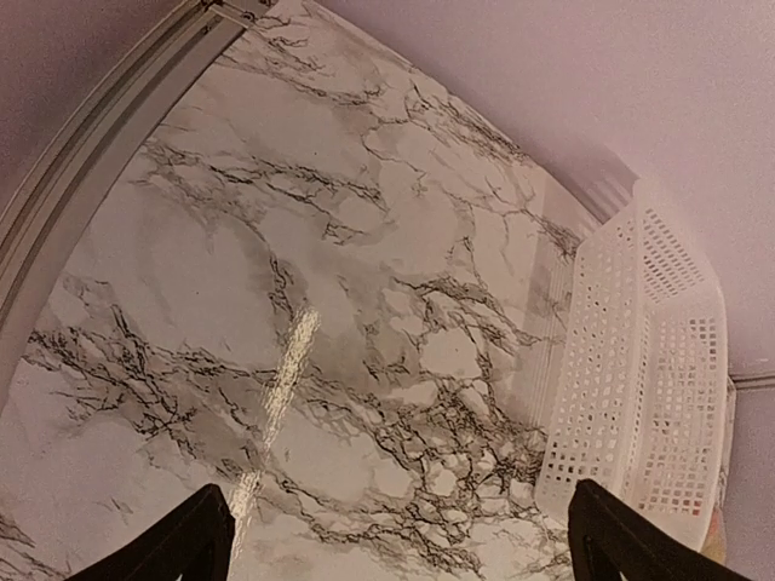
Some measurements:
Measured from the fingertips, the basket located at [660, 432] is 44.2 cm away.
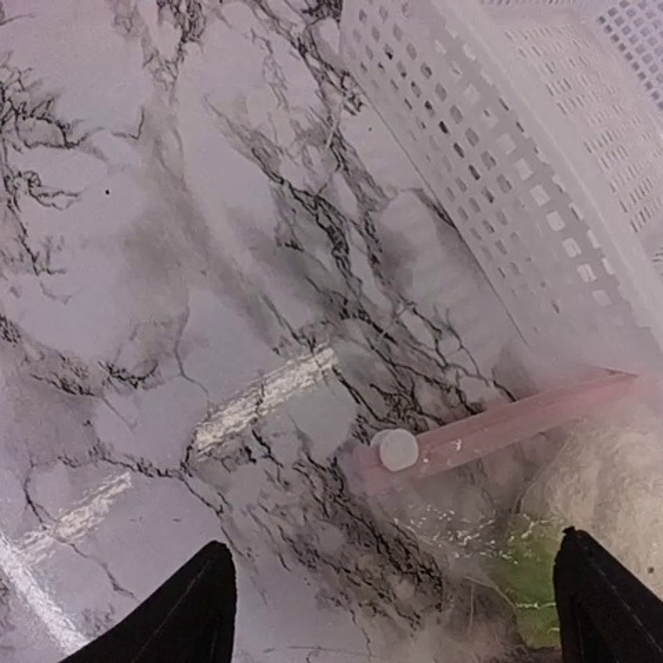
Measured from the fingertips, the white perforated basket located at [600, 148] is 31.4 cm away.
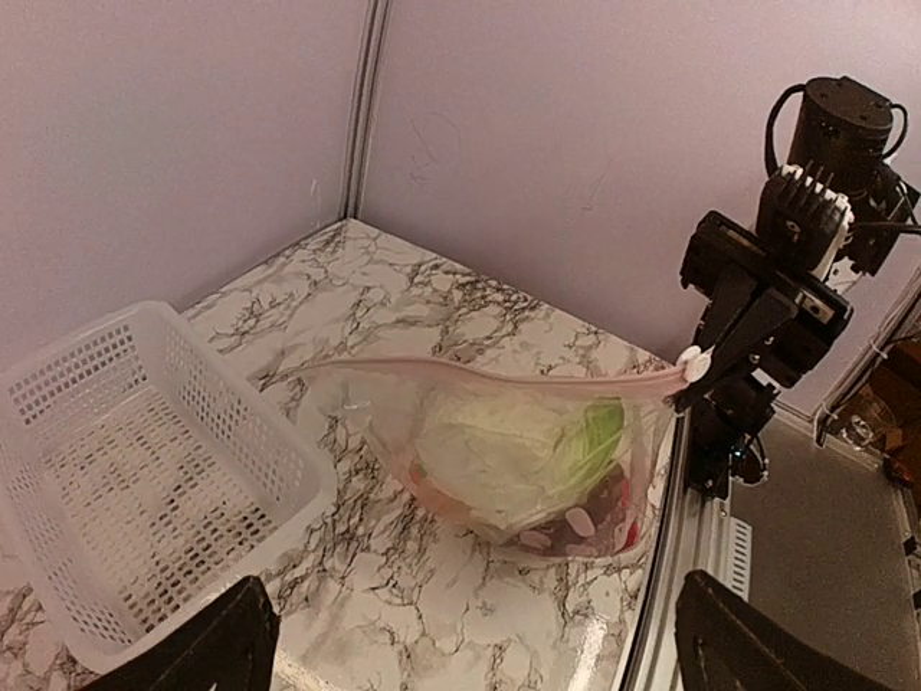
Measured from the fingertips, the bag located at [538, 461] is 18.2 cm away.
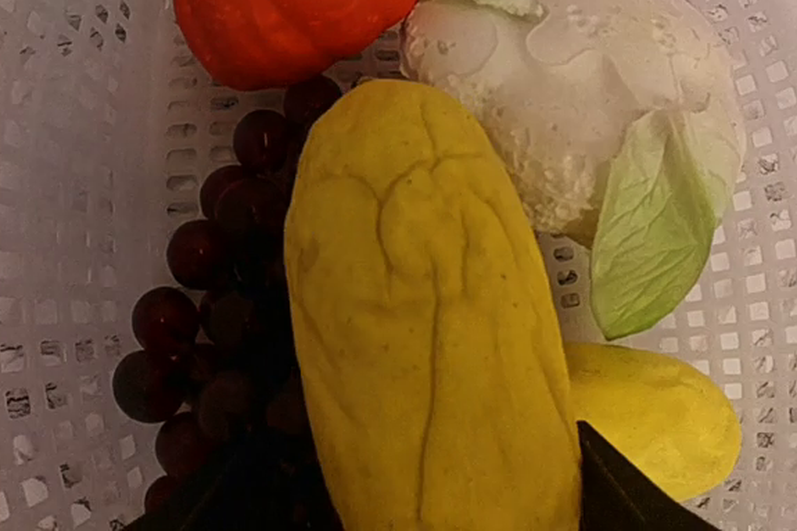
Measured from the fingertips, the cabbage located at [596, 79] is 9.9 cm away.
